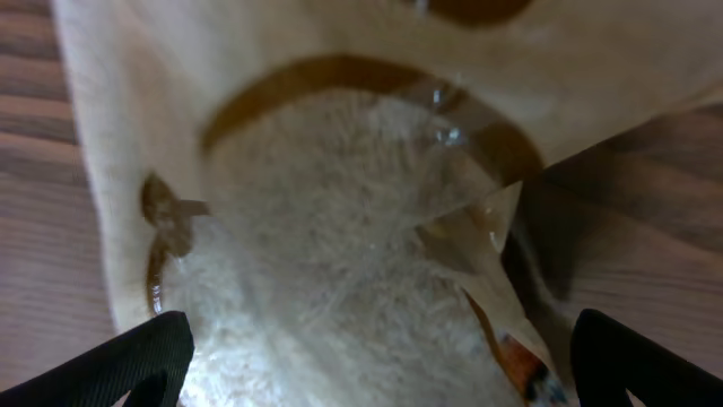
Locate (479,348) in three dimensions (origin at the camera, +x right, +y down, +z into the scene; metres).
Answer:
(0.027, 0.033, 0.084)

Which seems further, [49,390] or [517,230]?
[517,230]

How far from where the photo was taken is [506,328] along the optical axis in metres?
0.084

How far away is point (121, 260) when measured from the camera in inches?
4.09

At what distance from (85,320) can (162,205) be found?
0.186ft

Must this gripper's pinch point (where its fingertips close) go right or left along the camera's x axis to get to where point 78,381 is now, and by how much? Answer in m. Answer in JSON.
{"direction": "left", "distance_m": 0.050}

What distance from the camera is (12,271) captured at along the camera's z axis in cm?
10.9

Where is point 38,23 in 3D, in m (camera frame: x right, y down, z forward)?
(-0.078, -0.043, 0.087)

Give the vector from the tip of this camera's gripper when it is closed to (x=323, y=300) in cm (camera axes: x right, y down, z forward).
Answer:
(-0.8, -1.2, -1.1)

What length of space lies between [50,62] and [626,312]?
0.170 meters

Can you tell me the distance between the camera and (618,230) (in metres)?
0.100

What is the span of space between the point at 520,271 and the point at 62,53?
13.2 centimetres

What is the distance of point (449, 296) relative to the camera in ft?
0.270

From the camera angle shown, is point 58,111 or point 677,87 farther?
point 58,111

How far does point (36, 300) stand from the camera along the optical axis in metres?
0.112

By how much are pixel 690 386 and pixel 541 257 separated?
0.048m

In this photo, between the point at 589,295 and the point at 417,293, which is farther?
the point at 589,295

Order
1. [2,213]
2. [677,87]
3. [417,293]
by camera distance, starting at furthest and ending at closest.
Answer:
[2,213]
[417,293]
[677,87]

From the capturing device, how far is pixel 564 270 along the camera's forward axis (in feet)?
0.341

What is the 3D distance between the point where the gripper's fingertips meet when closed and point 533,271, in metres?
0.052

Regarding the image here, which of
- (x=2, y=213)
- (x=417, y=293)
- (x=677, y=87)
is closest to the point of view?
(x=677, y=87)

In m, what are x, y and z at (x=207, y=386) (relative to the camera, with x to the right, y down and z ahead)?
(-0.043, 0.050, 0.099)

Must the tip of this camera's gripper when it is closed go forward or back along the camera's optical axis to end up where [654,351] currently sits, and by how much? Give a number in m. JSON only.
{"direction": "back", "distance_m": 0.028}

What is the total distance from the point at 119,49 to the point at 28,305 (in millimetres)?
88

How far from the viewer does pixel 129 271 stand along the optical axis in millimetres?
103

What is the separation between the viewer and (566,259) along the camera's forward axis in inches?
4.05
